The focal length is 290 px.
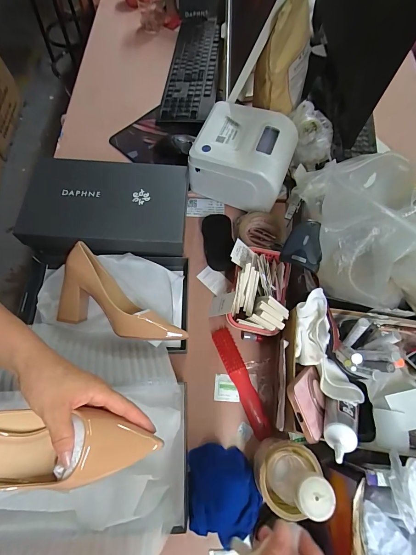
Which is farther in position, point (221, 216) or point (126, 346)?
point (221, 216)

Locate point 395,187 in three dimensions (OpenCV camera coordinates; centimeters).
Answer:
(27.1, -13.0, 41.5)

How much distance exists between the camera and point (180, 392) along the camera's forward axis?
1.452 ft

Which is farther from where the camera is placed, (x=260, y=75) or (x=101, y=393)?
(x=260, y=75)

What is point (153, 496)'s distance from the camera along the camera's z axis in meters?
0.391

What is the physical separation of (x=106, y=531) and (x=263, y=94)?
0.808 m

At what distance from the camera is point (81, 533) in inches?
13.75

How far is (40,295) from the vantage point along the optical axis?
1.668 ft

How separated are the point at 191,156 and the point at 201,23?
0.615 meters

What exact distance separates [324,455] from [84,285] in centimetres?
46.1

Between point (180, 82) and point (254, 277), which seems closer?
point (254, 277)

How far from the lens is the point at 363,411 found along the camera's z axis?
394mm

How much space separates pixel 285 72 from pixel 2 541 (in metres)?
0.884

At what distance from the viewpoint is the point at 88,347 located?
1.545 ft

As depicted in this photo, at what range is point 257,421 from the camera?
0.482 m

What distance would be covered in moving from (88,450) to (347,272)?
412mm

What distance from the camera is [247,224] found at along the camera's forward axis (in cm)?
61.5

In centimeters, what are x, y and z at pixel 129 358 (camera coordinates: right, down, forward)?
(-12.6, 12.9, 46.0)

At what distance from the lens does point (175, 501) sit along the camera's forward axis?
0.395 metres

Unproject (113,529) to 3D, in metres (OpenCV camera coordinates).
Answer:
(-0.115, 0.307, 0.349)

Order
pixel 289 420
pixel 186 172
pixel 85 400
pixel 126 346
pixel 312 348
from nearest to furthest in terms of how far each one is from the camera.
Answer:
pixel 85 400, pixel 289 420, pixel 312 348, pixel 126 346, pixel 186 172

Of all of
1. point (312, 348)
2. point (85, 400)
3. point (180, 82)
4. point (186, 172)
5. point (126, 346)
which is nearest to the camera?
point (85, 400)

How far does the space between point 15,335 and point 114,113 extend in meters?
1.352
